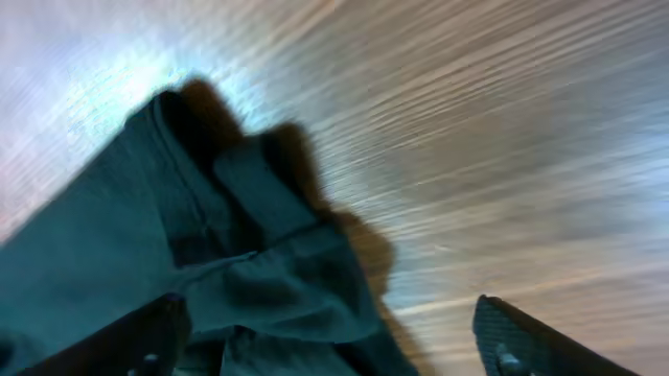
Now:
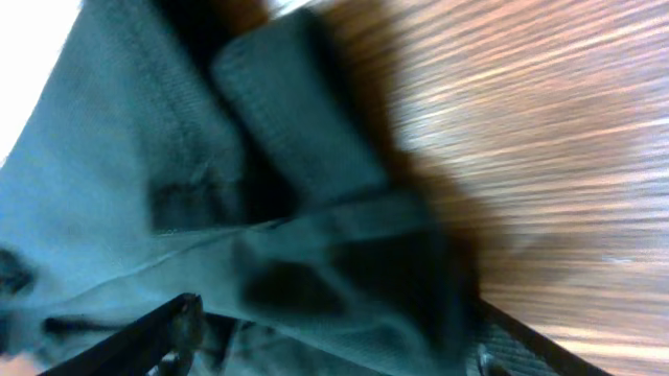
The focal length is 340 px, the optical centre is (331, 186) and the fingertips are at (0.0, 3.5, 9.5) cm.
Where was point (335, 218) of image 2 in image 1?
[289, 245]
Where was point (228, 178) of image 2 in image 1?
[222, 228]
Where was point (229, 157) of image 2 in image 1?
[222, 215]
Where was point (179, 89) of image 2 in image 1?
[191, 179]
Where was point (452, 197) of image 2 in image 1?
[355, 225]
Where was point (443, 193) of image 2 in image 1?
[350, 223]
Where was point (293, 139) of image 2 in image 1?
[261, 202]
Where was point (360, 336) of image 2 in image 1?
[312, 315]
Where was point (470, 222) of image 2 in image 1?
[368, 238]
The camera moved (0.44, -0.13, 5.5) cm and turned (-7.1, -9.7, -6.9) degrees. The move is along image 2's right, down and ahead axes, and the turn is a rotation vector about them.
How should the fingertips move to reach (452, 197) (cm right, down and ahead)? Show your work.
Match in image 1: (355, 225)
Lens distortion: small
With the camera's turn undone = (355, 225) rotated by (7.1, 9.7, 6.9) degrees = (411, 189)
Parallax in x = 411 − 452 = -41 px
Pixels from centre = 411 − 331 = 80 px
Depth = (focal length × move right − pixels from centre × move ahead) / parallax = (340 × 0.44 − 80 × 5.5) / (-41) = (149.6 − 440) / (-41) = -290.4 / (-41) = 7.1 cm
Right of the camera = (x − centre x) × depth / focal length = (452 − 331) × 7.1 / 340 = 2.5 cm
Down from the camera = (y − centre y) × depth / focal length = (197 − 186) × 7.1 / 340 = 0.2 cm
Offset = (right, down, depth) − fingertips = (2.5, 0.2, 7.1) − (0.0, 3.5, 9.5) = (2.5, -3.3, -2.4) cm
Is that point where the fingertips would close? no
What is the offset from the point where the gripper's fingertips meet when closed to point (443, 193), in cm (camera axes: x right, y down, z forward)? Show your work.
Match in image 1: (350, 223)
Lens distortion: small
With the camera's turn undone = (350, 223) rotated by (7.1, 9.7, 6.9) degrees = (406, 187)
Parallax in x = 406 − 443 = -37 px
Pixels from centre = 406 − 331 = 75 px
Depth = (focal length × move right − pixels from centre × move ahead) / parallax = (340 × 0.44 − 75 × 5.5) / (-37) = (149.6 − 412.5) / (-37) = -262.9 / (-37) = 7.1 cm
Right of the camera = (x − centre x) × depth / focal length = (443 − 331) × 7.1 / 340 = 2.3 cm
Down from the camera = (y − centre y) × depth / focal length = (193 − 186) × 7.1 / 340 = 0.1 cm
Offset = (right, down, depth) − fingertips = (2.3, 0.1, 7.1) − (0.0, 3.5, 9.5) = (2.3, -3.4, -2.4) cm
Is that point where the fingertips would close? no
